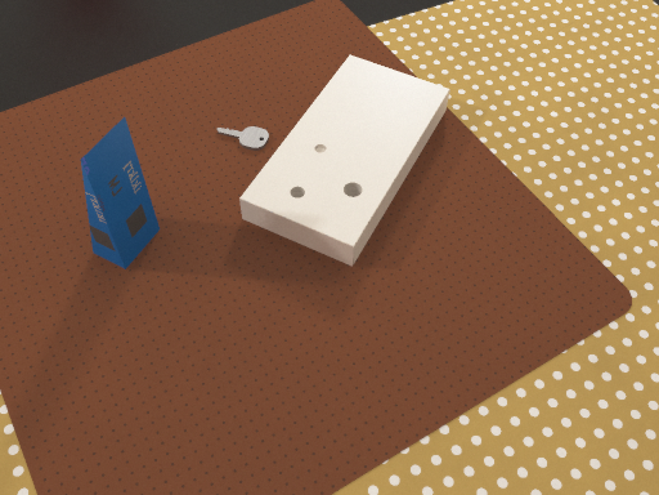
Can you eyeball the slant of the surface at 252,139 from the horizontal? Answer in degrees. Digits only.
1

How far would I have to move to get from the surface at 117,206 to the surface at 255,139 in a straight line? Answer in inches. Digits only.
6.3

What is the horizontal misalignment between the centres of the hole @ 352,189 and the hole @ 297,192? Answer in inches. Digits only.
1.7

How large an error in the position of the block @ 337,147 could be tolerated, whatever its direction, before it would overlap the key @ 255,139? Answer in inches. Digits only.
1.0

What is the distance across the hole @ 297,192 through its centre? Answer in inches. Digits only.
0.5

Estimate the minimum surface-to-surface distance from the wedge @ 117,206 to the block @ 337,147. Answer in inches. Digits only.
2.6

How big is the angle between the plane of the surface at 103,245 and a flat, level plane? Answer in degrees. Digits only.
90

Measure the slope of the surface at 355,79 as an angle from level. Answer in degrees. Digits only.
0

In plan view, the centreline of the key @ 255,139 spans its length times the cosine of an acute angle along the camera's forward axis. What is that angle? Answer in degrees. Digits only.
73

